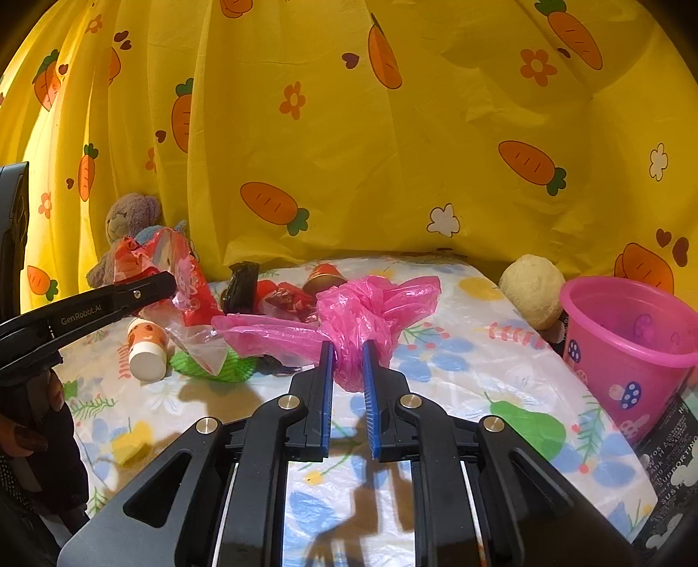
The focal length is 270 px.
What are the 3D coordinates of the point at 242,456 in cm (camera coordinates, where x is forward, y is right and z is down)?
(5.5, -2.7, 4.4)

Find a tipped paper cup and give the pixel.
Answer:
(146, 349)

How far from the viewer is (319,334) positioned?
0.140m

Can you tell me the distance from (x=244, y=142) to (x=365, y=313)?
1.705ft

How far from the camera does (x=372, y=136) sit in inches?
15.24

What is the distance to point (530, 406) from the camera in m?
0.192

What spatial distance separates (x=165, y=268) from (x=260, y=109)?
1.526 ft

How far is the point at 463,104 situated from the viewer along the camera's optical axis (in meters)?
0.413

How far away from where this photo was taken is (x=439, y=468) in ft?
0.171

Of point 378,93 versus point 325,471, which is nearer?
point 325,471

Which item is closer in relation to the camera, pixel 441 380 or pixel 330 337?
pixel 330 337

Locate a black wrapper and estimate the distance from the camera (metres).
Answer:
(242,288), 0.315 metres

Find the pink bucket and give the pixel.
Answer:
(628,345)

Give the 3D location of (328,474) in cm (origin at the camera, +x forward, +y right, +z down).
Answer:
(17.0, -1.4, 14.6)

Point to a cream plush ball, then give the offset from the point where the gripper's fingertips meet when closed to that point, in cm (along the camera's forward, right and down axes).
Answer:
[532,290], offset (25.0, 31.5, -2.8)

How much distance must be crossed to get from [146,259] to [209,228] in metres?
0.348

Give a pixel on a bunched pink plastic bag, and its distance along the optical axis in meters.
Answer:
(367, 314), 0.142 meters

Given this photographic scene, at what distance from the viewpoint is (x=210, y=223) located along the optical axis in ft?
1.540

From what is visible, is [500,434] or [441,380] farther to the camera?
[441,380]

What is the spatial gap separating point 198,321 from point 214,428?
125mm

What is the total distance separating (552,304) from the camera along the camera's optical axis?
36.4 centimetres

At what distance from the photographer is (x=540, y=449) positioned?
14.8 cm
